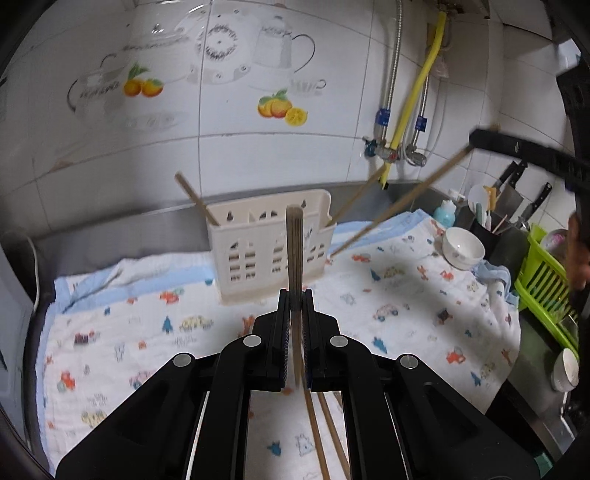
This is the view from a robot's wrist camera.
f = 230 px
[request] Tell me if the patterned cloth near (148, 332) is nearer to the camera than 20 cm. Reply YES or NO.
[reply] NO
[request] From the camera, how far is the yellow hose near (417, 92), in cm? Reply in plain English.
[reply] The yellow hose near (417, 92) has a depth from the camera of 38.9 cm.
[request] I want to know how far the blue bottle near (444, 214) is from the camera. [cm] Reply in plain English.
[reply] The camera sees the blue bottle near (444, 214) at a depth of 53.4 cm.
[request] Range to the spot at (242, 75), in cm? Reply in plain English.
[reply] Looking through the camera, the spot at (242, 75) is about 28.8 cm away.
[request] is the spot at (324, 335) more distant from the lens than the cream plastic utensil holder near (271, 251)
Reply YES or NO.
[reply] NO
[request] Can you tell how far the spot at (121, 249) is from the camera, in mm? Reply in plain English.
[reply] The z-distance from the camera to the spot at (121, 249) is 310 mm.
